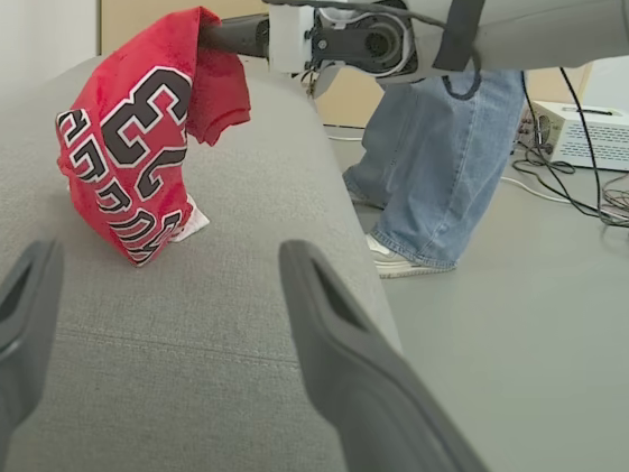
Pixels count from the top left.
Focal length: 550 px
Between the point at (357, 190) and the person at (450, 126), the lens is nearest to the person at (450, 126).
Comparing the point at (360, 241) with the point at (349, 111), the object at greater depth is the point at (349, 111).
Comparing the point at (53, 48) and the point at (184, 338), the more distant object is the point at (53, 48).
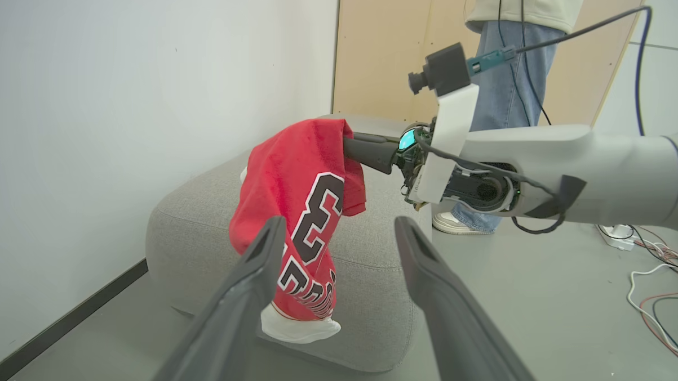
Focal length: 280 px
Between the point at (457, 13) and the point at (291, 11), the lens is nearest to the point at (291, 11).
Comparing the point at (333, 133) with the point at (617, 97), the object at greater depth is the point at (617, 97).
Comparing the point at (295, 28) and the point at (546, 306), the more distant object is the point at (295, 28).
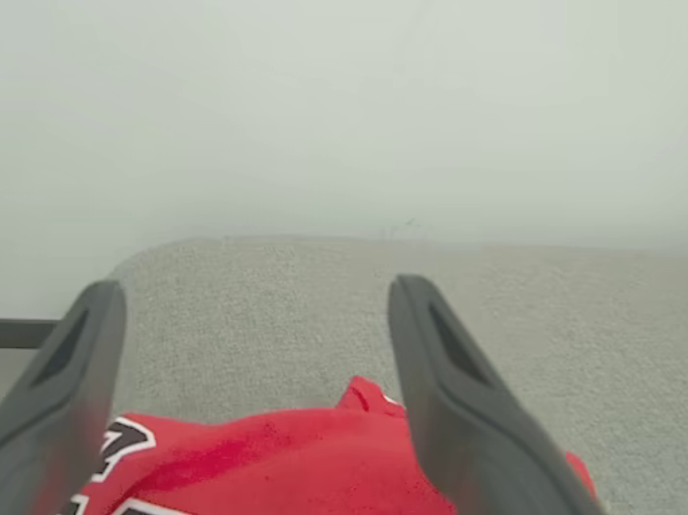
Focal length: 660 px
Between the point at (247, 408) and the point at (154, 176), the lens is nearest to the point at (247, 408).
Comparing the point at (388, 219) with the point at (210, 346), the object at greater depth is the point at (388, 219).
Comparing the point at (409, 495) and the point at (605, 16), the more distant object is the point at (605, 16).
